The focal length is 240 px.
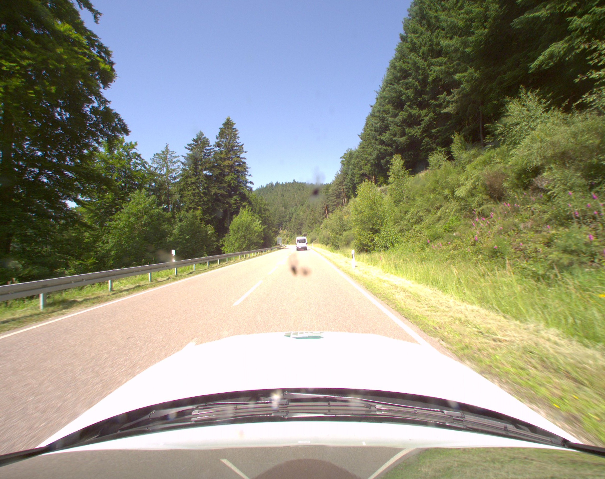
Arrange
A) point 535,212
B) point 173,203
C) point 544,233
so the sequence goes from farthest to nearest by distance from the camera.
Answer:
point 173,203
point 535,212
point 544,233

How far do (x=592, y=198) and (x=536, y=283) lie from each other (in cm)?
243

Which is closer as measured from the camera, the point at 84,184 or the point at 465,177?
the point at 465,177

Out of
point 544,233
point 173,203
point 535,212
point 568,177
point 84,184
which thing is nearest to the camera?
point 544,233

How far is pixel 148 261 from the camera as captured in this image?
1620cm

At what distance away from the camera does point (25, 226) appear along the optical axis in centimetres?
1275

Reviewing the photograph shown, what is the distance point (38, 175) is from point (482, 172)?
24.2m

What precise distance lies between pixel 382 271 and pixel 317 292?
588 cm

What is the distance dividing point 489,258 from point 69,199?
23510mm

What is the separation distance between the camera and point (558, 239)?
5923 mm

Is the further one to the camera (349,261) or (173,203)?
(173,203)

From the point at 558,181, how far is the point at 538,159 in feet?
5.85

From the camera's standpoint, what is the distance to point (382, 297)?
6.66 metres

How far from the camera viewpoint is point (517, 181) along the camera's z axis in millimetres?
10267

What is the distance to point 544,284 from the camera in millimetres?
5501

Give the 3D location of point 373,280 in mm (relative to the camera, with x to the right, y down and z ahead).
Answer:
(2692, 1561, 9259)

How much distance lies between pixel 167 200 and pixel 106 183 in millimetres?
27156

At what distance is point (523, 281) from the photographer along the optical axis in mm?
6082

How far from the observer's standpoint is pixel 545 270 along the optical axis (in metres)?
5.88

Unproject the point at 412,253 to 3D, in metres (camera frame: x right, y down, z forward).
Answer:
(6.31, 0.78, 14.04)

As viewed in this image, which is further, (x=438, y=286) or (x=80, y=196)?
(x=80, y=196)

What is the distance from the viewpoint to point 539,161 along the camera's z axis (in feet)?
29.7

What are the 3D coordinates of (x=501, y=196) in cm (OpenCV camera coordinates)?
(939, -202, 1153)
